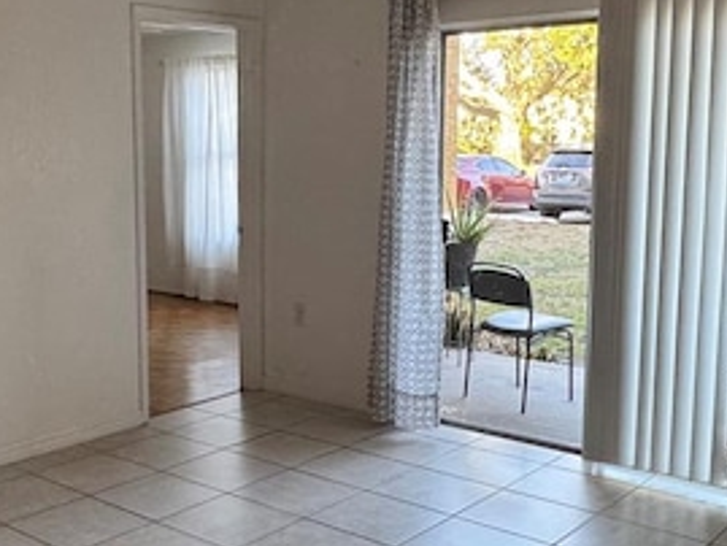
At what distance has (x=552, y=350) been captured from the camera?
20.4 feet

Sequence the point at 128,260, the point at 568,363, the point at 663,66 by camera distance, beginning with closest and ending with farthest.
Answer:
the point at 663,66, the point at 128,260, the point at 568,363

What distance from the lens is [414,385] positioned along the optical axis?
14.8 feet

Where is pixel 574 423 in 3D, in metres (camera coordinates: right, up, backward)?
(1.02, -0.73, -4.77)

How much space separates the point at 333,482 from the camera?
12.6ft

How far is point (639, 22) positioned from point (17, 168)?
262 cm

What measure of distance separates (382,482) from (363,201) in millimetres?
1470

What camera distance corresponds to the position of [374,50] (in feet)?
14.9

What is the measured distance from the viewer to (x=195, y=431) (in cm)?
447

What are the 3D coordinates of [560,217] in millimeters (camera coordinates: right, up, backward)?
(1531, 445, -7513)

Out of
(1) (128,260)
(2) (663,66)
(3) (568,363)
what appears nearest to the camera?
(2) (663,66)

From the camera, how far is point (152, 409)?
15.7 ft

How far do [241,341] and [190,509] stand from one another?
180cm

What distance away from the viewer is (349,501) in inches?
144

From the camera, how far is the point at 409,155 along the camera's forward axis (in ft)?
14.2

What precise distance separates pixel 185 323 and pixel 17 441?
9.70ft

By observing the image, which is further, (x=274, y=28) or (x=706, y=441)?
(x=274, y=28)

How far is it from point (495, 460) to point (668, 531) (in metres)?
0.86

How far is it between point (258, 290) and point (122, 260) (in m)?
1.01

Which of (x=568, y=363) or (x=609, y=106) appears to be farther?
(x=568, y=363)

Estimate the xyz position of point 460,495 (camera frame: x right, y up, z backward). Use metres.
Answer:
(0.37, -0.87, -3.75)

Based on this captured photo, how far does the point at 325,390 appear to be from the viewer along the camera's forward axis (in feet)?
16.5

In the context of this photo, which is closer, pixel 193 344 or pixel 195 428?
pixel 195 428
